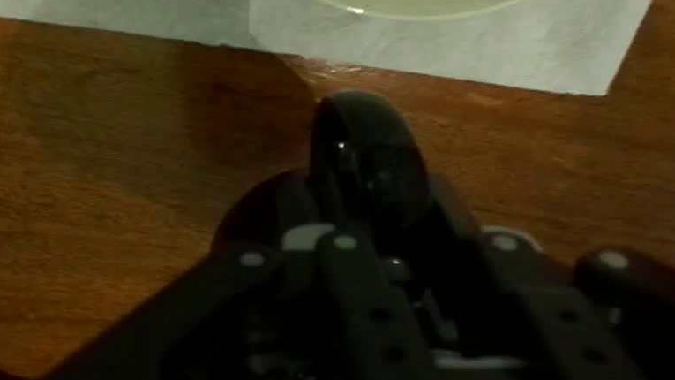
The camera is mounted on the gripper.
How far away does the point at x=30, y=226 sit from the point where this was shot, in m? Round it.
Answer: Estimated at 0.28 m.
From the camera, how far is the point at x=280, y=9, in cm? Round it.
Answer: It's roughly 26 cm from the lens.
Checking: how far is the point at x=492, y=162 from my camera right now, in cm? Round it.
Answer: Roughly 33 cm.
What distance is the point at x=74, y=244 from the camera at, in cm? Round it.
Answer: About 29 cm.
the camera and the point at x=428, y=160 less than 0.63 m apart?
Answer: Yes.
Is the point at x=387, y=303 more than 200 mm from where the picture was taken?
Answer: No.
